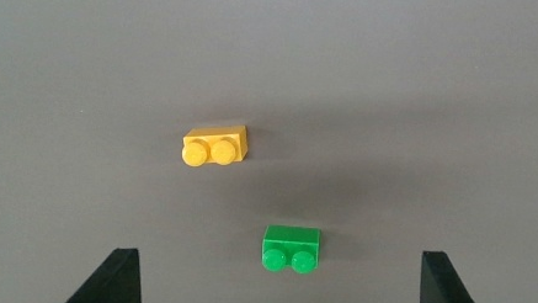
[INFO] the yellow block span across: 39 mm
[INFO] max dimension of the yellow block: 68 mm
